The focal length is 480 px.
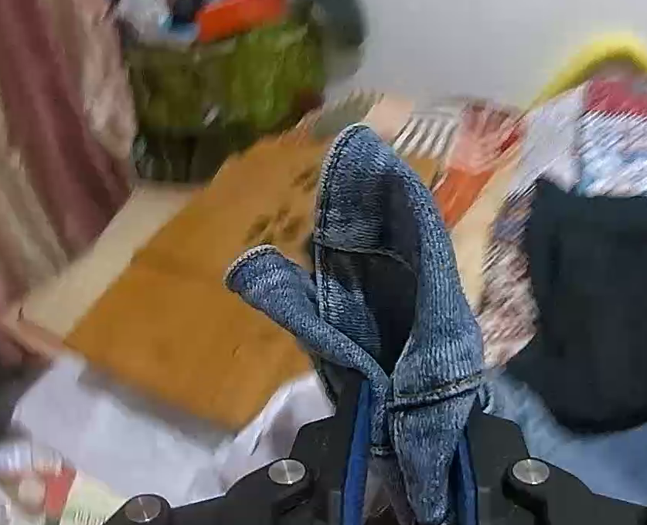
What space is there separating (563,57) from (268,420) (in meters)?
1.41

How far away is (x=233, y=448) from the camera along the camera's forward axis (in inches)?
13.76

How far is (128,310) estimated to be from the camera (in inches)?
20.86

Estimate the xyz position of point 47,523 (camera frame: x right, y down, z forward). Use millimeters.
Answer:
(-331, 289, 416)

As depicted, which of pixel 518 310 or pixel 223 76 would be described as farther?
pixel 223 76

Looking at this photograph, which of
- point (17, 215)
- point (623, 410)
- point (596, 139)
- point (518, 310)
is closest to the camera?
point (623, 410)

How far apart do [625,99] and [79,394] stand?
2.980 feet

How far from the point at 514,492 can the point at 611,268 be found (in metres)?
0.41

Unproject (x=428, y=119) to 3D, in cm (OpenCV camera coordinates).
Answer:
(20.6, -29.1, 91.4)

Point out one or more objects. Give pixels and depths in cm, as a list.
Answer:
- black garment (640, 305): 34.6 cm

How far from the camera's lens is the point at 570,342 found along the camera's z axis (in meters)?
0.34

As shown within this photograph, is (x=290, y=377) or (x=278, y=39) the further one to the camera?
(x=278, y=39)

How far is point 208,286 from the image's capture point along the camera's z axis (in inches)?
21.42

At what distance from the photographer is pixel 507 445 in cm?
8.2

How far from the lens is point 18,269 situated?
3.807 feet

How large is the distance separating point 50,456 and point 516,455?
59.5 cm

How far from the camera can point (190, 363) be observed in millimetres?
459

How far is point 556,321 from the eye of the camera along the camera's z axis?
14.59 inches
